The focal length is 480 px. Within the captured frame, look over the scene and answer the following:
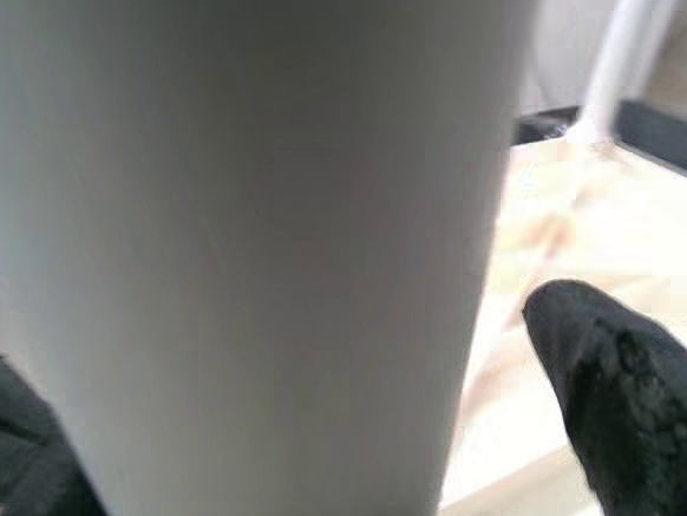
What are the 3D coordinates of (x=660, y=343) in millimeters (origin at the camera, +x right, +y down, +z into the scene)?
(45, 12, 68)

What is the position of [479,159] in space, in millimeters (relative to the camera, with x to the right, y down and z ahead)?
(13, -9, 46)

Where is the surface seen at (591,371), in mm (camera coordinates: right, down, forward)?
(37, 17, 71)

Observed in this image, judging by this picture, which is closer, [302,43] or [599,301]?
[302,43]

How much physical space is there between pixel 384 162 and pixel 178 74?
1.8 centimetres

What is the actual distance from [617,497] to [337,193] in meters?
0.058

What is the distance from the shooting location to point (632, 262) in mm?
376

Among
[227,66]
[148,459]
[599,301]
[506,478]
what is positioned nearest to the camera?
[227,66]

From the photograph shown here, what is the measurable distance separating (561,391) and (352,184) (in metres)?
0.055

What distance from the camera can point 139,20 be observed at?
0.101 ft

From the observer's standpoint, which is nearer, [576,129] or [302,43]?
[302,43]

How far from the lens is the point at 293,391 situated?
0.161 feet

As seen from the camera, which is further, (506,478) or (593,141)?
(593,141)

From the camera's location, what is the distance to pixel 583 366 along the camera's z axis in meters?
0.073

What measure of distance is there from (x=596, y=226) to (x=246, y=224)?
0.443 metres

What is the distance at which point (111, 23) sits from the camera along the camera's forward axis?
1.22 inches

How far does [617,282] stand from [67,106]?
0.388 m

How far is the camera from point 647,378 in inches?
2.53

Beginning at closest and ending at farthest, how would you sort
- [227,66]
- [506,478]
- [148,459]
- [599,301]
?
1. [227,66]
2. [148,459]
3. [599,301]
4. [506,478]

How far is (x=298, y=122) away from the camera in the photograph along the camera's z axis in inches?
1.47

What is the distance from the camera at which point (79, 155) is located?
0.035 m

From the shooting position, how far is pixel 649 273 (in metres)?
0.365

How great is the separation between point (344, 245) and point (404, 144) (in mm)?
10
